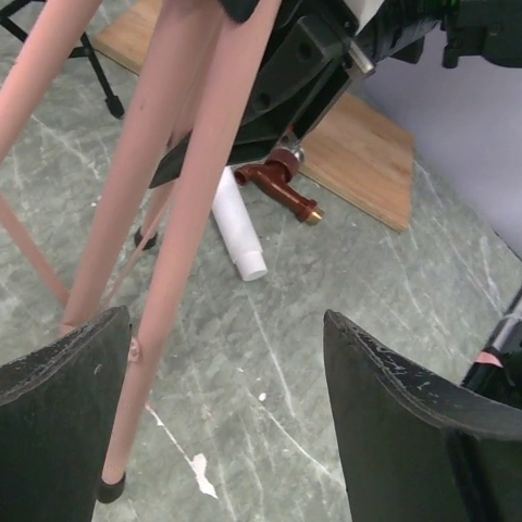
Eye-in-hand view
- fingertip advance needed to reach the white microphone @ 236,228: 23.0 centimeters.
